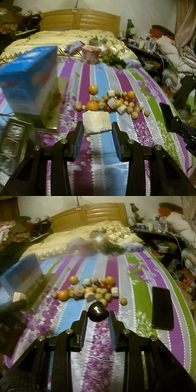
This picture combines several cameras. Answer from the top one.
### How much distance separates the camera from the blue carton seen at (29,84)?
Estimated at 12.0 cm.

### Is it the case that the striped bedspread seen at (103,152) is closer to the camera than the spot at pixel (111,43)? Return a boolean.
True

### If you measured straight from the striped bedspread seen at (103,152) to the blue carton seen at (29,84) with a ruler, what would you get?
Looks like 22.9 cm.

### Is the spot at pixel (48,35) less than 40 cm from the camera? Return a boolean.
False

